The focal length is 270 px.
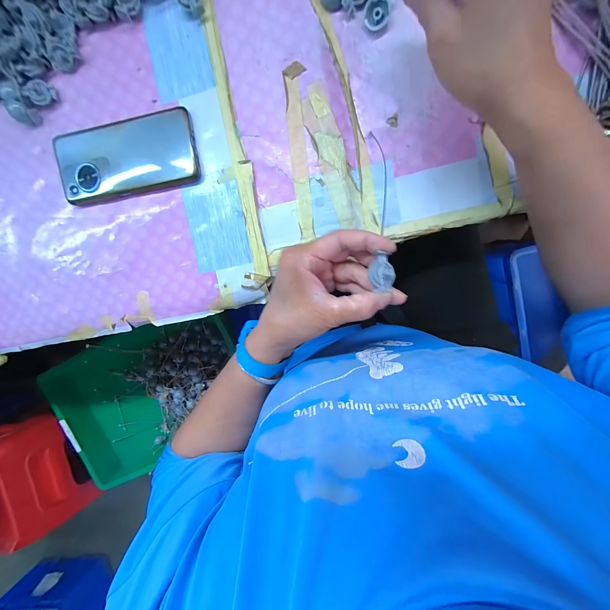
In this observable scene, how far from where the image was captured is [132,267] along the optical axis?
33.3 cm

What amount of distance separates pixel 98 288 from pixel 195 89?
0.857 feet

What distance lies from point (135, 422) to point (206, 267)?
0.741 m

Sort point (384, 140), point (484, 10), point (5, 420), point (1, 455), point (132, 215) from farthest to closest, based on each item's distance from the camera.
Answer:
point (5, 420) → point (1, 455) → point (132, 215) → point (384, 140) → point (484, 10)

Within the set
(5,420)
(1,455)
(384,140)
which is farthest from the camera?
(5,420)

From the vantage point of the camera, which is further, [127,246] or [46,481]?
[46,481]

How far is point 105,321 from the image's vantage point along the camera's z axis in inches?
13.84

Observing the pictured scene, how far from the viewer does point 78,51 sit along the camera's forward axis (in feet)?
0.968

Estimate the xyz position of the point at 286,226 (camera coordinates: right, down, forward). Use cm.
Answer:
(-2.1, -8.9, 30.5)

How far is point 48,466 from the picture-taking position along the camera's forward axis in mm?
753

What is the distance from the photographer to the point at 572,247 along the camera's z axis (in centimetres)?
23.6

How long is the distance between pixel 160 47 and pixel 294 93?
157 mm

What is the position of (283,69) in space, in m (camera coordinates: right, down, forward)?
(-0.022, -0.245, 0.282)

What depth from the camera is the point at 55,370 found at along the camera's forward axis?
0.717 metres

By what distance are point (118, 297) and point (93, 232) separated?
0.083 m

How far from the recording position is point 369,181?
297 mm

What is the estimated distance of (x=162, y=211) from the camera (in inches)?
12.57

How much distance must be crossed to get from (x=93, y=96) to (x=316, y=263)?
1.088 ft

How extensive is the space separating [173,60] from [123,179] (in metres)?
0.139

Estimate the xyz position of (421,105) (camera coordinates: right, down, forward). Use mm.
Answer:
(120, -206, 278)

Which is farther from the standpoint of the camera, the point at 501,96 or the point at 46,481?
the point at 46,481

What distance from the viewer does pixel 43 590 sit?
3.929ft

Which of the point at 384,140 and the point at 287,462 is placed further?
the point at 384,140
